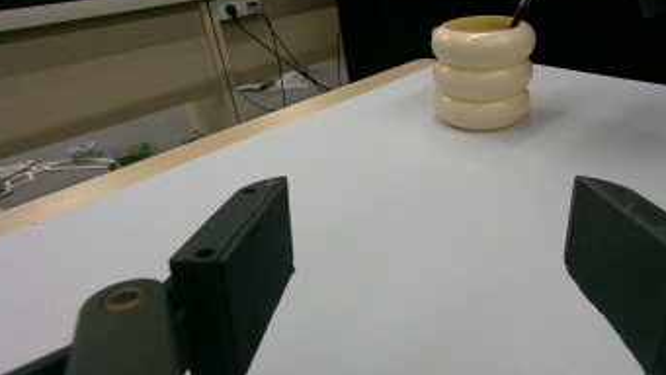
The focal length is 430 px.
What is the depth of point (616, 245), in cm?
8.6
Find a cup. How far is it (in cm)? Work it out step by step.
Pixel: (481, 49)
Endpoints: (434, 73), (532, 73)
Apparent size = 532 - 434 = 98 px
Real size ~ 9.7 cm
Distance from the camera = focal length * real size / apparent size = 430 * 9.7 / 98 = 42.6 cm
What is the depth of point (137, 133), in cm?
211.5
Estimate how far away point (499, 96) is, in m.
0.416
